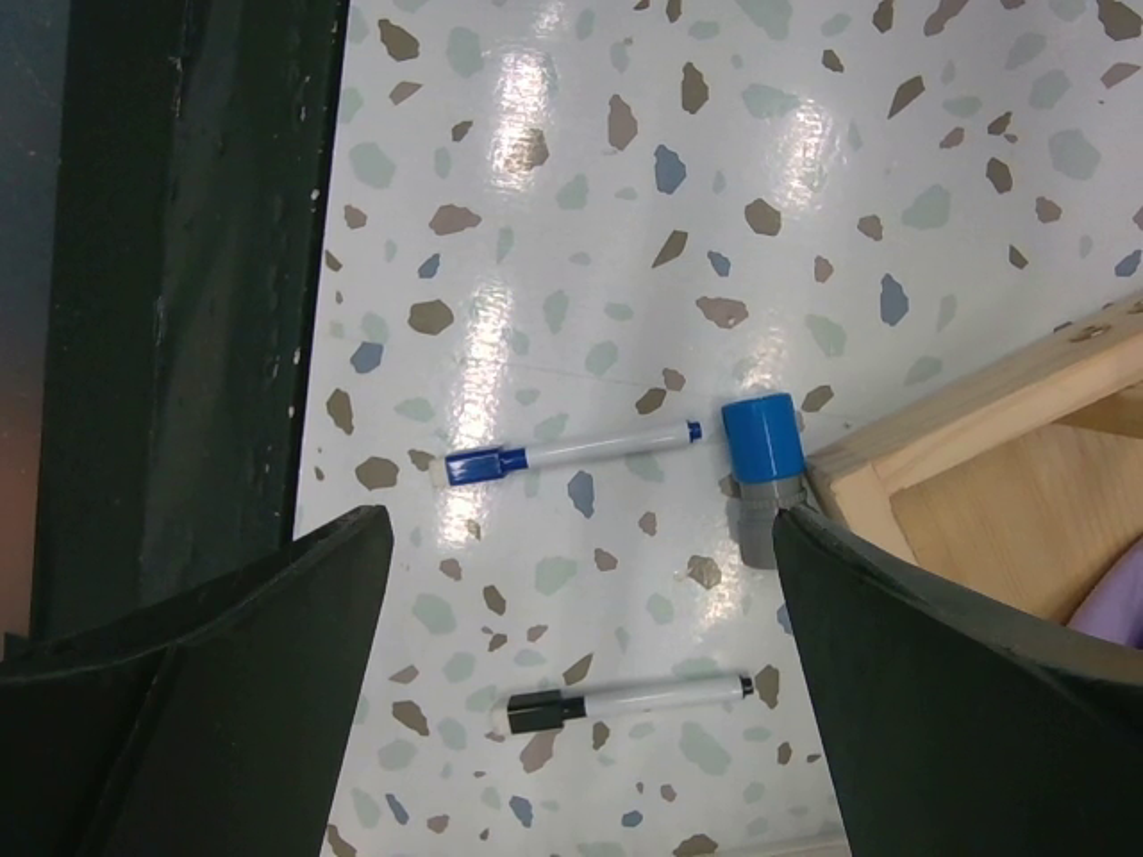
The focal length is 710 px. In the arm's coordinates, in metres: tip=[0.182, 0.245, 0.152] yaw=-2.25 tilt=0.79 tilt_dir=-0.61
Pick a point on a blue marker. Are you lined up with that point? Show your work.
Blue marker: at (572, 449)
Spot straight below the gripper: (607, 451)
Offset right in the image ≈ -0.015 m
Offset up in the image ≈ 0.001 m
Image right, in the arm's axes = (cos(yaw), sin(yaw)) = (cos(-2.25), sin(-2.25)) = (-0.628, -0.778)
Image up, in the arm's axes = (-sin(yaw), cos(yaw)) = (0.778, -0.628)
Move = offset right × image right + offset up × image up = -0.015 × (-0.628, -0.778) + 0.001 × (0.778, -0.628) = (0.010, 0.011) m
Target = tip + move = (0.182, 0.245) + (0.010, 0.011) = (0.192, 0.256) m
Distance to move = √(0.010² + 0.011²) = 0.015 m
Lined up (within 0.02 m)? 0.015 < 0.02, so yes
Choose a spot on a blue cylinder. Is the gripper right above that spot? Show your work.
Blue cylinder: at (765, 447)
Spot straight below the gripper: (607, 451)
Offset right in the image ≈ 0.059 m
Offset up in the image ≈ 0.004 m
Image right, in the arm's axes = (cos(yaw), sin(yaw)) = (cos(-2.25), sin(-2.25)) = (-0.628, -0.778)
Image up, in the arm's axes = (-sin(yaw), cos(yaw)) = (0.778, -0.628)
Move = offset right × image right + offset up × image up = 0.059 × (-0.628, -0.778) + 0.004 × (0.778, -0.628) = (-0.034, -0.048) m
Target = tip + move = (0.182, 0.245) + (-0.034, -0.048) = (0.148, 0.197) m
Distance to move = √((-0.034)² + (-0.048)²) = 0.059 m
Lined up (within 0.02 m)? 0.059 ≥ 0.02, so no
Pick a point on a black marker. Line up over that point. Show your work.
Black marker: at (625, 697)
Spot straight below the gripper: (607, 451)
Offset right in the image ≈ 0.008 m
Offset up in the image ≈ -0.105 m
Image right, in the arm's axes = (cos(yaw), sin(yaw)) = (cos(-2.25), sin(-2.25)) = (-0.628, -0.778)
Image up, in the arm's axes = (-sin(yaw), cos(yaw)) = (0.778, -0.628)
Move = offset right × image right + offset up × image up = 0.008 × (-0.628, -0.778) + (-0.105) × (0.778, -0.628) = (-0.087, 0.060) m
Target = tip + move = (0.182, 0.245) + (-0.087, 0.060) = (0.095, 0.305) m
Distance to move = √((-0.087)² + 0.060²) = 0.106 m
Already lined up (within 0.02 m)? 0.106 ≥ 0.02, so no
